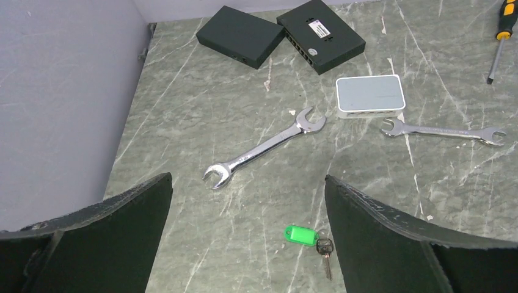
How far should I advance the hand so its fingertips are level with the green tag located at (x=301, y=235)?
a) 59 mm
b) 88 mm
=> a
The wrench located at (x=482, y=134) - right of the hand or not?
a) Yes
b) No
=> a
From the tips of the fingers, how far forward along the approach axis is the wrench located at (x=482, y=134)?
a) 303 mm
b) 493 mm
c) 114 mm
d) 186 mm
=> d
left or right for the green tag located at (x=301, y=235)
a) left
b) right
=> b
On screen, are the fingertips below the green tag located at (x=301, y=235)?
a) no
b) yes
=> a
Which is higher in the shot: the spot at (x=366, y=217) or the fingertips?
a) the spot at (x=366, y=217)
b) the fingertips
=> b
